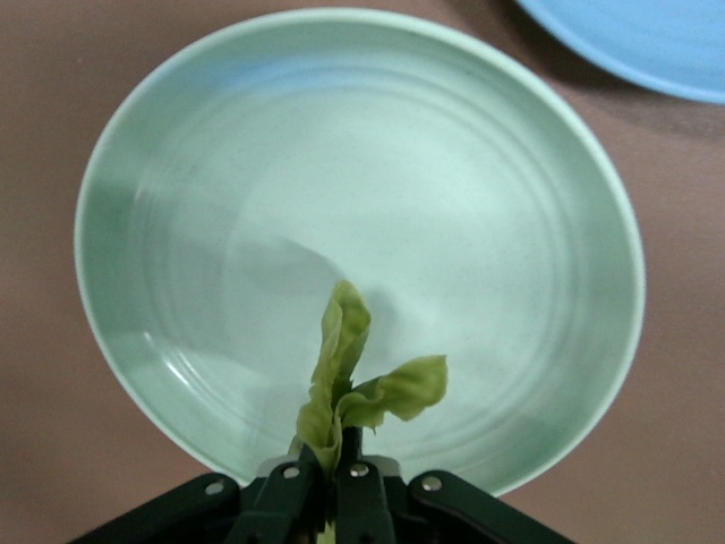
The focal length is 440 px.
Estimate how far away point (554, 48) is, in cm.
13.3
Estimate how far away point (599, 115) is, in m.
0.14
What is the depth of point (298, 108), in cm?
14.8
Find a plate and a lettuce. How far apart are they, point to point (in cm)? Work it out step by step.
Plate: at (453, 204), depth ≈ 15.1 cm
Lettuce: at (397, 392), depth ≈ 13.9 cm
Offset in the image plane ≈ 6.5 cm
Depth offset = 15.1 - 13.9 = 1.2 cm
Total distance = √(offset in the image plane² + depth offset²) = √(6.5² + 1.2²) = 6.6 cm
